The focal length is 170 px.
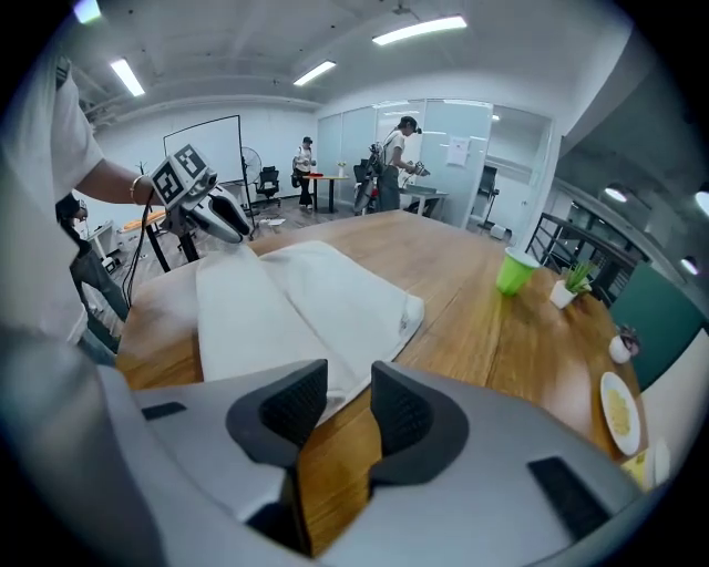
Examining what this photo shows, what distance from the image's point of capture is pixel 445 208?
2.681m

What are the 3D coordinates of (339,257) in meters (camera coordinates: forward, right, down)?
(0.343, -0.026, -0.045)

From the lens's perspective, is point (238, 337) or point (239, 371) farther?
point (238, 337)

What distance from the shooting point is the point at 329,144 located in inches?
152.53

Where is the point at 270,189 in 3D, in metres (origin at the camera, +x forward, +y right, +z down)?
(3.812, -2.125, -2.338)

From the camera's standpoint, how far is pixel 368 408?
0.417 ft

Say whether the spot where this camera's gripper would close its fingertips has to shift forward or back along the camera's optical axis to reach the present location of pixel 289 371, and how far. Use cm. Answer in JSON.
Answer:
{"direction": "back", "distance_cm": 2.6}

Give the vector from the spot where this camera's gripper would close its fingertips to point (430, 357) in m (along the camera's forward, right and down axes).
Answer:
(0.064, 0.097, 0.037)

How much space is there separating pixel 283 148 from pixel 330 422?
549.9 cm

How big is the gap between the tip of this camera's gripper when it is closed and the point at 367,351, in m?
0.075

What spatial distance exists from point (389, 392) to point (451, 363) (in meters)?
0.128

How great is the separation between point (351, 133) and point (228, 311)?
4.802 metres

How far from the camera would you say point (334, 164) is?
4.061 metres

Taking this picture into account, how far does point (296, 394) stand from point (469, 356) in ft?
0.657

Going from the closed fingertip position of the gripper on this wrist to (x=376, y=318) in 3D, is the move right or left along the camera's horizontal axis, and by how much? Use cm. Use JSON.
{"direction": "right", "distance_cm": 3.9}

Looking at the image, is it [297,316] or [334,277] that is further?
[334,277]

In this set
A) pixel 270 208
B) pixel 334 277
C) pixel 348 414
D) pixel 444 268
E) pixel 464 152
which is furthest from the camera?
pixel 270 208

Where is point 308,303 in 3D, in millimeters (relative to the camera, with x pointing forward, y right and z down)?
(227, -61, 35)

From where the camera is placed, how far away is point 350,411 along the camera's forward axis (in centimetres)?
12.4

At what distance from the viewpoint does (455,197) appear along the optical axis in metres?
2.474

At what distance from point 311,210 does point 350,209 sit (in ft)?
3.029

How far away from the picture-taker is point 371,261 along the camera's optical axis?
1.110ft

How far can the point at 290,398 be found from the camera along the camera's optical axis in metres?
0.063

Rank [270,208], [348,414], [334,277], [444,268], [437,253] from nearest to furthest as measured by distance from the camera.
[348,414] → [334,277] → [444,268] → [437,253] → [270,208]

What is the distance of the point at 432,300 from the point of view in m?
0.248

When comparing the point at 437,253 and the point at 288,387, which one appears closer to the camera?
the point at 288,387

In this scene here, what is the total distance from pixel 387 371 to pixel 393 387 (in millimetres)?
11
